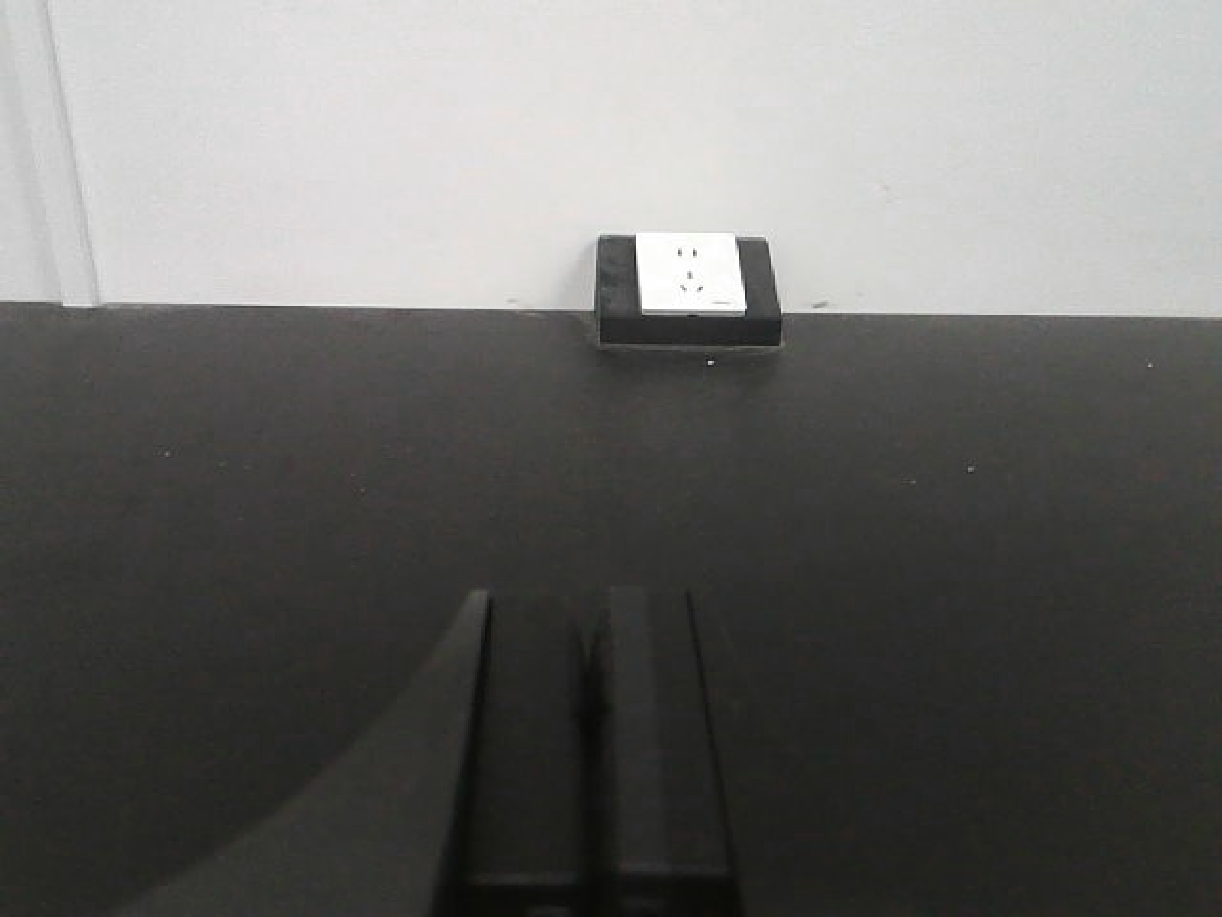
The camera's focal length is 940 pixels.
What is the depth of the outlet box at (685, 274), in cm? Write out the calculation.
Real size ≈ 8.4 cm
Endpoints: (638, 274), (741, 274)
Size in the image = 741 − 638 = 103 px
Depth = focal length × real size / size in the image = 940 × 8.4 / 103 = 76.7 cm
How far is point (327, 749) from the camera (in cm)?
34.1
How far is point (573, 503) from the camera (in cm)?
51.2
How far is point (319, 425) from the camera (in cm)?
59.3
